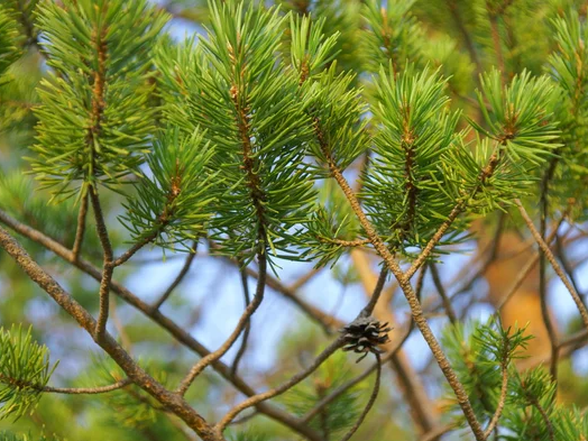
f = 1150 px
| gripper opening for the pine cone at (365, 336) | 0.041 metres |
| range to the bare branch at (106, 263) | 0.877 metres |
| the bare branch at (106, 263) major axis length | 0.115 metres |
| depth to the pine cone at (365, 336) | 0.977 metres |
